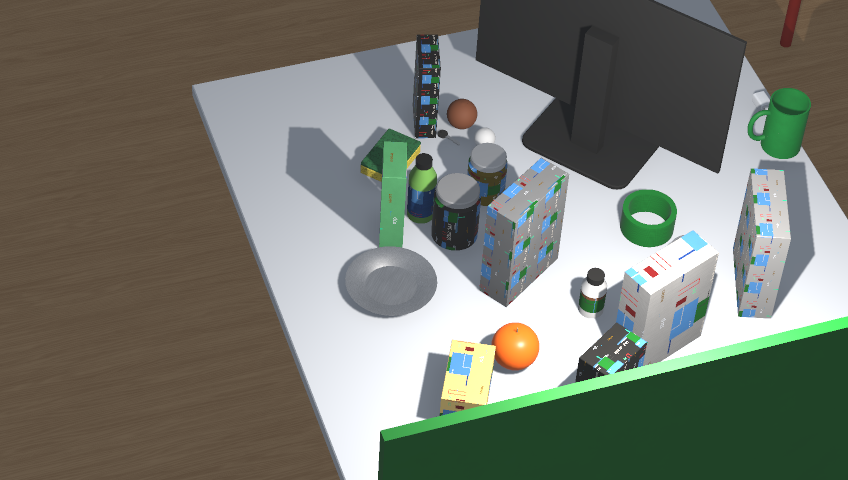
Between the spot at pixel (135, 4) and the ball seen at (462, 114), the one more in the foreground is the ball seen at (462, 114).
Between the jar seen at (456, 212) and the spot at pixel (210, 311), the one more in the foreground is the jar seen at (456, 212).
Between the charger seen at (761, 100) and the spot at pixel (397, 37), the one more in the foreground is the charger seen at (761, 100).
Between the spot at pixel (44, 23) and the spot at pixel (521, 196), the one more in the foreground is the spot at pixel (521, 196).
